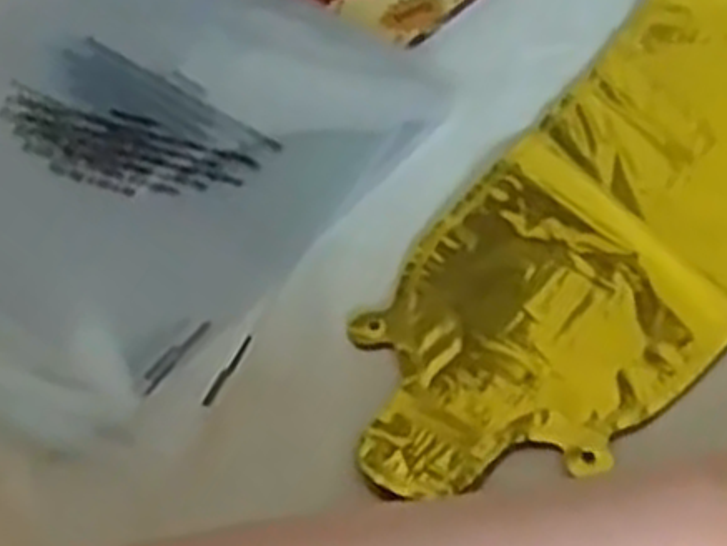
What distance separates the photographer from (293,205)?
1.572ft

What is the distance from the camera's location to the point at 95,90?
0.532 m

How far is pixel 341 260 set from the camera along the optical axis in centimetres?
46.4

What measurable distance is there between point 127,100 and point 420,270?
0.152 metres

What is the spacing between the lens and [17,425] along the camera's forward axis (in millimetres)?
438

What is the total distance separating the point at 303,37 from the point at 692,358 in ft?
0.734

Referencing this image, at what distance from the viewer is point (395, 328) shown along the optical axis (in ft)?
1.471

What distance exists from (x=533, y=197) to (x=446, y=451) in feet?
0.384

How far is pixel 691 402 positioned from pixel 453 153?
0.461 feet

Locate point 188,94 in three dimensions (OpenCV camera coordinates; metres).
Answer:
(-0.072, -0.075, 0.529)

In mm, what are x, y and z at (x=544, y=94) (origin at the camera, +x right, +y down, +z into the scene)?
(75, -75, 518)

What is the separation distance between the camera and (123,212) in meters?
0.484

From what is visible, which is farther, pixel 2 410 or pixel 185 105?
pixel 185 105

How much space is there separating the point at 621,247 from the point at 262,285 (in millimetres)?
134

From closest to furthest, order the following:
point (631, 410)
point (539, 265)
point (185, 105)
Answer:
1. point (631, 410)
2. point (539, 265)
3. point (185, 105)

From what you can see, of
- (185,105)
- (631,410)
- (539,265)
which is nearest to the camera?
(631,410)

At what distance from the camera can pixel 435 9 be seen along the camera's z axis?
1.808 feet

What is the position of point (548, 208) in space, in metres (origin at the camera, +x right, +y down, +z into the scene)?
(0.071, -0.024, 0.478)

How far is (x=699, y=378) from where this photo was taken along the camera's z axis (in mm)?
423

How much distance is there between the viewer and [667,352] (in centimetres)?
43.1

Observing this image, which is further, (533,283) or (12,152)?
(12,152)

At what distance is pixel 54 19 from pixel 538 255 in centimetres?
25.0
